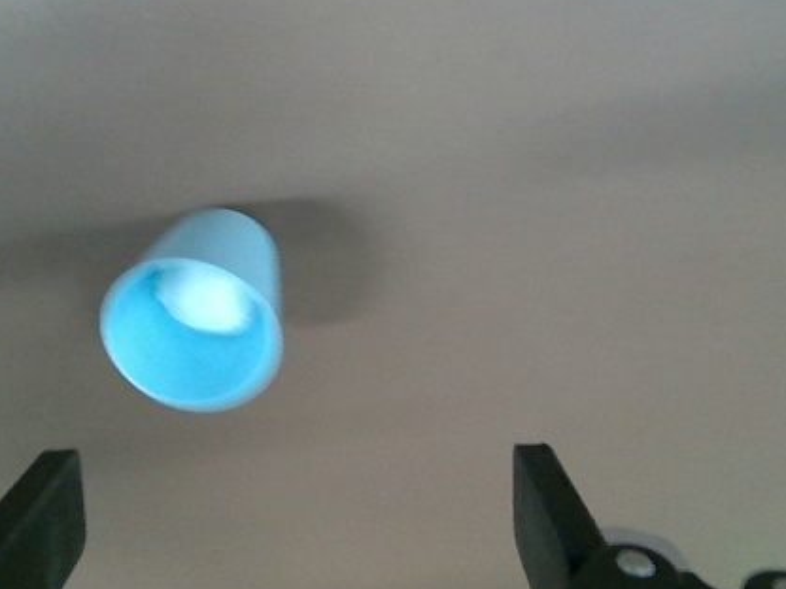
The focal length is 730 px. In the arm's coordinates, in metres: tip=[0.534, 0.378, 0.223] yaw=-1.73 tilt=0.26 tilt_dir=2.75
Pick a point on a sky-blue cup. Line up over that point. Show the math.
Sky-blue cup: pixel (191, 333)
Spot straight below the gripper: (350, 150)
Gap right in the image ≈ -0.076 m
Gap up in the image ≈ -0.080 m
Image right, in the arm's axes = (cos(yaw), sin(yaw)) = (cos(-1.73), sin(-1.73)) = (-0.159, -0.987)
Image up, in the arm's axes = (-sin(yaw), cos(yaw)) = (0.987, -0.159)
Move = gap right · image right + gap up · image up = -0.076 · (-0.159, -0.987) + (-0.080) · (0.987, -0.159) = (-0.067, 0.088) m
Goal = tip + move = (0.534, 0.378) + (-0.067, 0.088) = (0.467, 0.466) m
Length of the move = √((-0.067)² + 0.088²) = 0.111 m
Lined up before the move (within 0.02 m)? 0.111 ≥ 0.02, so no
